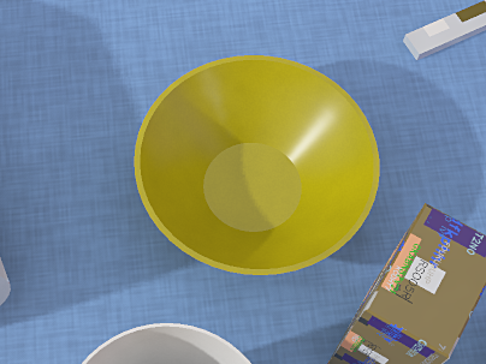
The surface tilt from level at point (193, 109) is 46 deg.
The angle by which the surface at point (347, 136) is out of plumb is 43 deg.
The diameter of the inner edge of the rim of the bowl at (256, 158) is 0.103 m.
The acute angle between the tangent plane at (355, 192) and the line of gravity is 43 deg.
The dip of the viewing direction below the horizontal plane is 65 deg.
